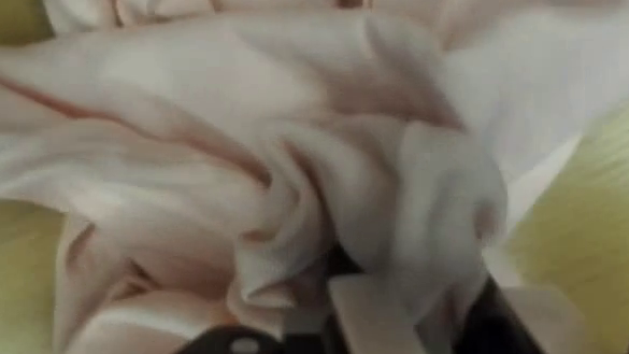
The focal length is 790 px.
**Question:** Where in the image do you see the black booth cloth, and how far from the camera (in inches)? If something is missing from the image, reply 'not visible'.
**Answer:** not visible

